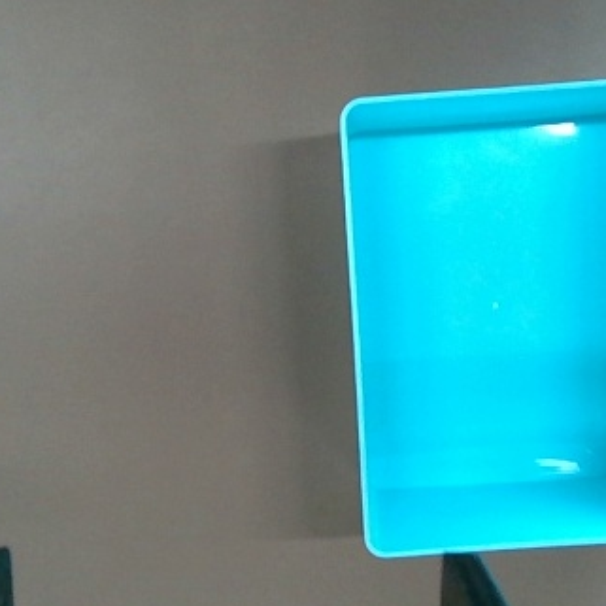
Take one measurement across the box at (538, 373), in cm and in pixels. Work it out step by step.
Physical span: about 31.9 cm
Edge pixels: (522, 88), (548, 546)
Span in the image = sqrt((548 - 522)^2 + (546 - 88)^2) = 459 px
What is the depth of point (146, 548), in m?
0.63
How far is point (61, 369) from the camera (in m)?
0.61
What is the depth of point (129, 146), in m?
0.59
